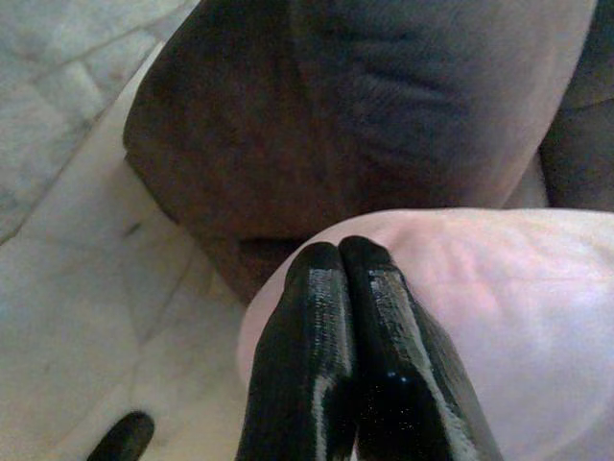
How far back from the lens is point 128,151? Roughly is fine.
Answer:
56cm
Tell me the distance from the camera to point 561,277. Roughly is fine.
Answer:
11cm
Point 152,391 from point 490,267, distance? Roughly is fine.
Answer:
68cm
Is the gap between the camera and point 152,391 smaller than 100cm?
Answer:
yep
What's the depth to point 93,426? Roughly is fine.
Answer:
60cm
